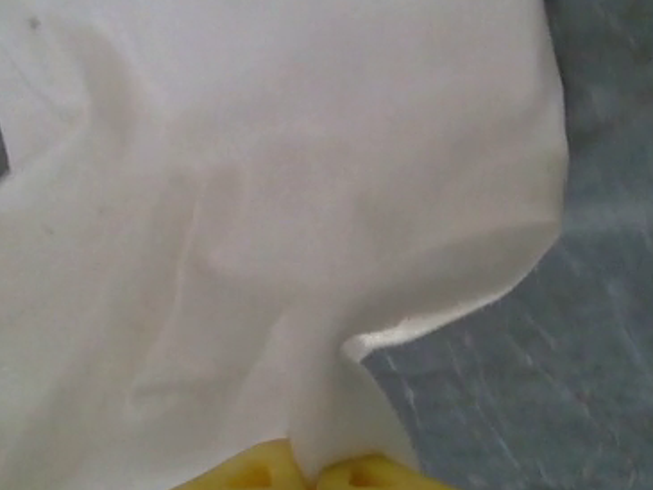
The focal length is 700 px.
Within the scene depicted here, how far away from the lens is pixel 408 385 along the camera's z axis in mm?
227

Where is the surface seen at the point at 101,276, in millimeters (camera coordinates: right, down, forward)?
(-68, 9, 209)

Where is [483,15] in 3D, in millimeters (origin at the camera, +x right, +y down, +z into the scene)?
(36, -52, 158)

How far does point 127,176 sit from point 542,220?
0.412ft

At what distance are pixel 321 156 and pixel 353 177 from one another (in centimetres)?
1.1

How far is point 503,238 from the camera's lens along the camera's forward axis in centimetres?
16.8

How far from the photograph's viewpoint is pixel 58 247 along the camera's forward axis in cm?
21.5

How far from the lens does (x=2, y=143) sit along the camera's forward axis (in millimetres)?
265

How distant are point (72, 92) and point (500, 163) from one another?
0.137 meters

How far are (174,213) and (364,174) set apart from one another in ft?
0.208

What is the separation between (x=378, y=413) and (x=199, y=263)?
12.1 cm

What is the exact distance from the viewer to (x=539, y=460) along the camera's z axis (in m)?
0.217

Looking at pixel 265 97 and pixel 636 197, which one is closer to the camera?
pixel 636 197

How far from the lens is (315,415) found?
0.091 m

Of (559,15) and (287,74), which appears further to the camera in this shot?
(287,74)

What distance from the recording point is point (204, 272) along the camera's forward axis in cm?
20.3

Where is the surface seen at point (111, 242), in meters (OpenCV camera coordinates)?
(-0.066, -0.001, 0.214)

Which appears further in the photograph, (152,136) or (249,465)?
(152,136)

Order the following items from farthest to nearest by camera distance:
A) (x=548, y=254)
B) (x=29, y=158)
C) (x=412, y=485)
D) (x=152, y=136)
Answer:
(x=29, y=158), (x=152, y=136), (x=548, y=254), (x=412, y=485)

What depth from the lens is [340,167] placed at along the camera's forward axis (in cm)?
18.8

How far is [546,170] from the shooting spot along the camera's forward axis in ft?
0.547

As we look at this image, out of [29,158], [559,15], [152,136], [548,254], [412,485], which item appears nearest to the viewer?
[412,485]

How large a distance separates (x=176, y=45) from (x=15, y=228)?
3.10 inches
